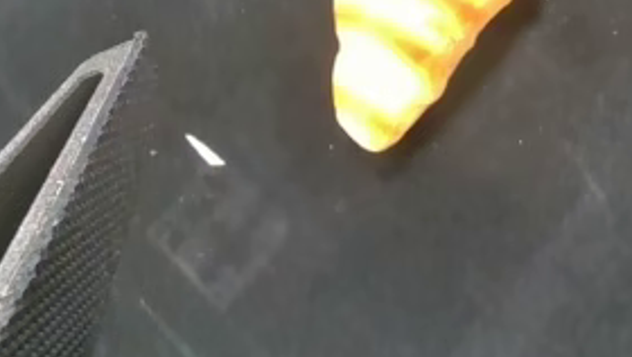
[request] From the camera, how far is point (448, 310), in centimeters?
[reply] 27.9
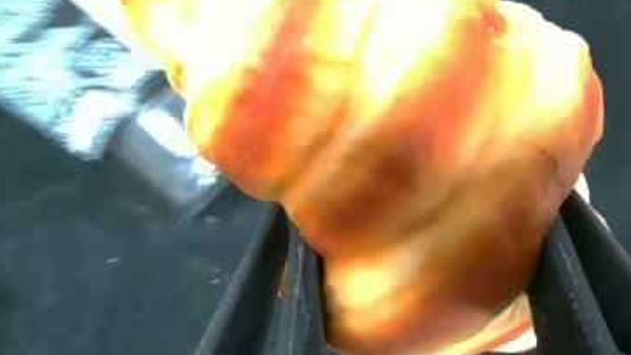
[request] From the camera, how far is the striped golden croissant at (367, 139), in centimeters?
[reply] 8.1
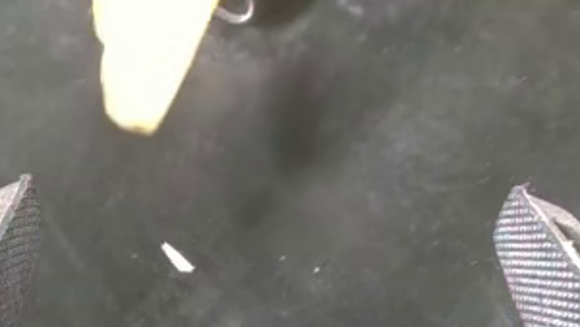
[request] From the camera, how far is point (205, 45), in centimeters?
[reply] 38.1
